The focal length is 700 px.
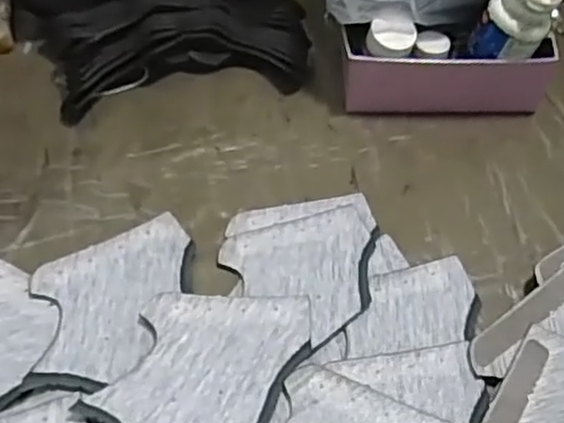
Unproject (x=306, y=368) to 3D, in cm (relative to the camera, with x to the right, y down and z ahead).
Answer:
(1.5, 9.6, 43.0)

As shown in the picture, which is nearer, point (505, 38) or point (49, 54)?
point (505, 38)

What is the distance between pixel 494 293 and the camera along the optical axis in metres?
0.476

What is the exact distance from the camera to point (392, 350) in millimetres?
445

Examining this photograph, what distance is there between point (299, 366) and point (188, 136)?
22.2 centimetres

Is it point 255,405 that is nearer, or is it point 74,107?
point 255,405

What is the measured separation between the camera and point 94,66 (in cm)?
57.3

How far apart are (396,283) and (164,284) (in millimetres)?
157

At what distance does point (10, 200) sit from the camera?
1.721 feet

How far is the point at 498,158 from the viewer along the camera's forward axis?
0.555m

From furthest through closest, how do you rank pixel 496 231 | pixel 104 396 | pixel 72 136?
1. pixel 72 136
2. pixel 496 231
3. pixel 104 396

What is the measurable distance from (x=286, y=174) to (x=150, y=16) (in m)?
0.176

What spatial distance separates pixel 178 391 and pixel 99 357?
0.057 m

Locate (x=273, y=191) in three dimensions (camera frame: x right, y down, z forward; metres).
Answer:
(-0.006, -0.015, 0.536)

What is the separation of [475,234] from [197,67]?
11.04 inches

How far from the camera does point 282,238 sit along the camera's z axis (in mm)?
501

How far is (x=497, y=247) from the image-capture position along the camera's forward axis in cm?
50.2

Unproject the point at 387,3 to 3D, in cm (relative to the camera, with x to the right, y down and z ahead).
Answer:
(8.0, -15.6, 52.8)

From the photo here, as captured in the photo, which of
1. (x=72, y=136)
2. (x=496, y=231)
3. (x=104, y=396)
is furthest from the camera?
(x=72, y=136)

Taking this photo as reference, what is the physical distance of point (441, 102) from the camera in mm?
577

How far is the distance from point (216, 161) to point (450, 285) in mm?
204

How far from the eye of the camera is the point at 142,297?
46.9 cm
